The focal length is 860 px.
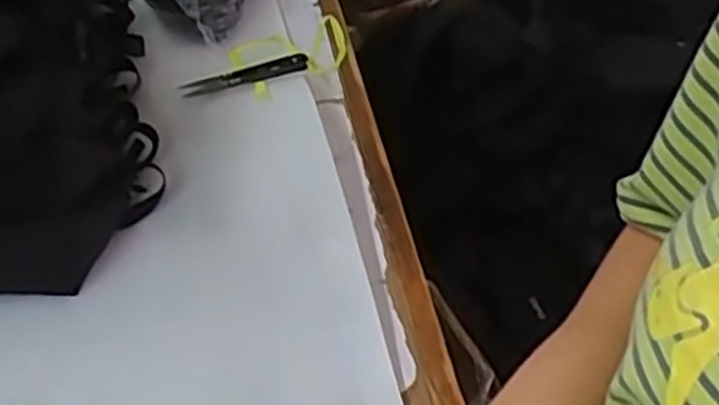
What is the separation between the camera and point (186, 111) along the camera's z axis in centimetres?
62.1

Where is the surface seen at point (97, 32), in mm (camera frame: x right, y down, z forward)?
(-172, -112, 556)

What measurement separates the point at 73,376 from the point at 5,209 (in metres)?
0.106

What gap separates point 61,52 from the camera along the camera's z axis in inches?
20.10

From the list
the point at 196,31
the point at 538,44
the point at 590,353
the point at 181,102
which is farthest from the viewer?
the point at 538,44

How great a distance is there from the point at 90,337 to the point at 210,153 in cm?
15.9

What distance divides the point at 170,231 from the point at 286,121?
5.38 inches

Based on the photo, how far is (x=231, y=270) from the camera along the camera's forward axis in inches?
21.44

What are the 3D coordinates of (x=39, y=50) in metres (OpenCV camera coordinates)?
(-0.187, -0.089, 0.491)

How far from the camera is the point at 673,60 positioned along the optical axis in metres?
0.950

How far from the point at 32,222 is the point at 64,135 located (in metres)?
0.063

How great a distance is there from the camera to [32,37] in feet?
1.579

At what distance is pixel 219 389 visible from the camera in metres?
0.483

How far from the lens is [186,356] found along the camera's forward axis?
1.637 feet

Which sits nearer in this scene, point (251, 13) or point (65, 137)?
point (65, 137)

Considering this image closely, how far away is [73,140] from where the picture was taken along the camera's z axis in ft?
1.766

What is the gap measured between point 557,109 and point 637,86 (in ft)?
0.282

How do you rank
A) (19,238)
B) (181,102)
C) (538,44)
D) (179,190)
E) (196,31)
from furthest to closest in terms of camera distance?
(538,44), (196,31), (181,102), (179,190), (19,238)

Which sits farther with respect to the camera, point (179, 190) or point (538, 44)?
point (538, 44)

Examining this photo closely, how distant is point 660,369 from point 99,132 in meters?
0.432

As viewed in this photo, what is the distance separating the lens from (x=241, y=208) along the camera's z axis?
57.6 centimetres

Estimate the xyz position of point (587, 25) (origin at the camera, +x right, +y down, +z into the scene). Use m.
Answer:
(0.253, -0.198, 0.983)

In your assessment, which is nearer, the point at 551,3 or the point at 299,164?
the point at 299,164
